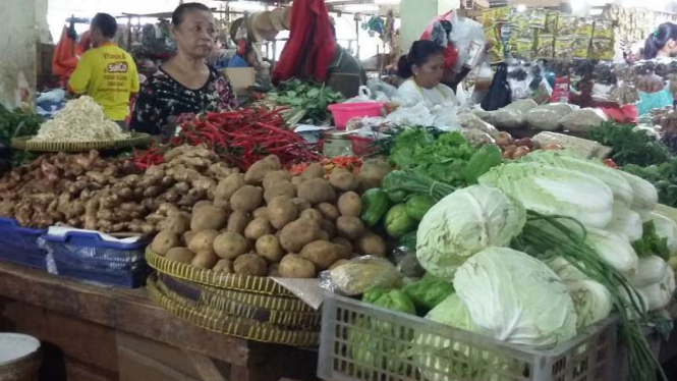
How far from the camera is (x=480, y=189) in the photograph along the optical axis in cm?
185

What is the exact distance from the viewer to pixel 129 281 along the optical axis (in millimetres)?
2781

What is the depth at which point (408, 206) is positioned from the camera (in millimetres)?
2293

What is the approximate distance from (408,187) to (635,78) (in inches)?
285

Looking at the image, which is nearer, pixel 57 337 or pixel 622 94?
pixel 57 337

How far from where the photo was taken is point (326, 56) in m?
6.29

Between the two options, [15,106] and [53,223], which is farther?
[15,106]

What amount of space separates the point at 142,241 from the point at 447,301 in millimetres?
1438

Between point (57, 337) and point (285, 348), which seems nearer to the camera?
point (285, 348)

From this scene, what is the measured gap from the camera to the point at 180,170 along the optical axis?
300 centimetres

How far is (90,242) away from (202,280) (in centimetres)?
81

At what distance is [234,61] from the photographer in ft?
32.4

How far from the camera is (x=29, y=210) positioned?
10.2 ft

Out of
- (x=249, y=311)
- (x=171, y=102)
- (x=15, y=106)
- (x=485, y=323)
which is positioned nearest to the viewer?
(x=485, y=323)

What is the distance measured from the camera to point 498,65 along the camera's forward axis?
7.35m

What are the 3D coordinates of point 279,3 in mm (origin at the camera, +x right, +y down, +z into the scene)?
(-708, -2239, 8508)

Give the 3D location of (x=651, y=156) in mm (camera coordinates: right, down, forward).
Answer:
(2025, -221, 4598)

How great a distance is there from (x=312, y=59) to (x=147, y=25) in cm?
427

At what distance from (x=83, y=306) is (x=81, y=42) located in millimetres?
7134

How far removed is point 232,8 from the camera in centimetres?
1377

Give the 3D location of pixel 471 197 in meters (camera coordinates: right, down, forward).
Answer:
(0.34, 0.02, 1.83)

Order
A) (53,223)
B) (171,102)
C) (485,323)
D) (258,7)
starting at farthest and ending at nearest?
1. (258,7)
2. (171,102)
3. (53,223)
4. (485,323)

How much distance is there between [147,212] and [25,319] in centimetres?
90
